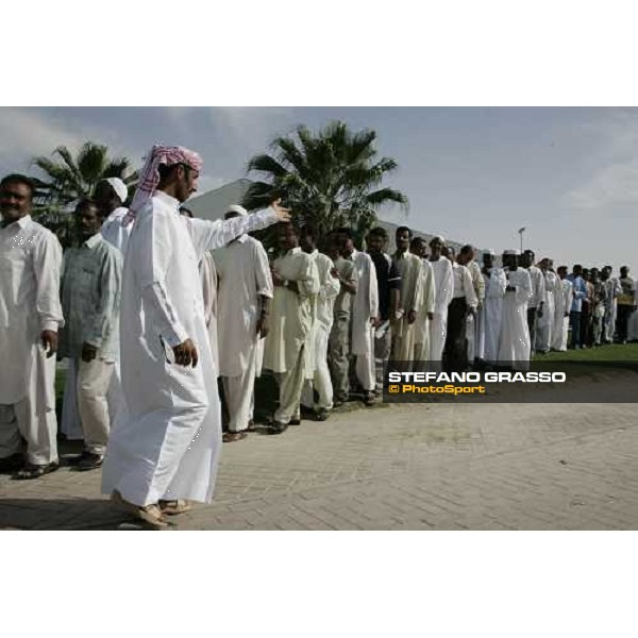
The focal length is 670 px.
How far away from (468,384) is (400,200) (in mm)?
2433

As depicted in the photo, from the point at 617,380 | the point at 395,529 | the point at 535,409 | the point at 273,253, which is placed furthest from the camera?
the point at 273,253

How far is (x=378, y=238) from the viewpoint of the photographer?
7.32 metres

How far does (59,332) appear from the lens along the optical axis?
4.77 m

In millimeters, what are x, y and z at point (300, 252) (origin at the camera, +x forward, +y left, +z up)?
(6129, 169, 604)

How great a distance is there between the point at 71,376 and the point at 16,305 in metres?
1.04

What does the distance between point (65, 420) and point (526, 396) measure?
4408 millimetres

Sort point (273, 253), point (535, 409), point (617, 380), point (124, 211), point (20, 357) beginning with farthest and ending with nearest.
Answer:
1. point (273, 253)
2. point (617, 380)
3. point (535, 409)
4. point (124, 211)
5. point (20, 357)

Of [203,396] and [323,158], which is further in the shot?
[323,158]

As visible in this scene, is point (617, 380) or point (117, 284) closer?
point (117, 284)

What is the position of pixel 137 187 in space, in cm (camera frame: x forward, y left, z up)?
(369, 99, 72)

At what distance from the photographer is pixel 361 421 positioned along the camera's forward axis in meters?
6.23

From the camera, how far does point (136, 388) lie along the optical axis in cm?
343

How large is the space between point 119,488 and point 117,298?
66.0 inches

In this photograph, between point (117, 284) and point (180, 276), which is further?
point (117, 284)

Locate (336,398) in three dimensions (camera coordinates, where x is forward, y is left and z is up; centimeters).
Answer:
(699, -18, -82)

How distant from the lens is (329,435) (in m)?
5.64

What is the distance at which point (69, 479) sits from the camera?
4328mm

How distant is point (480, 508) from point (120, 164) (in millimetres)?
5156

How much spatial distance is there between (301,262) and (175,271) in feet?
8.74

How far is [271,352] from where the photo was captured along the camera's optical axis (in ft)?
19.8

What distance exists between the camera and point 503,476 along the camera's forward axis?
172 inches

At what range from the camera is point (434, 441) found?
5391 mm
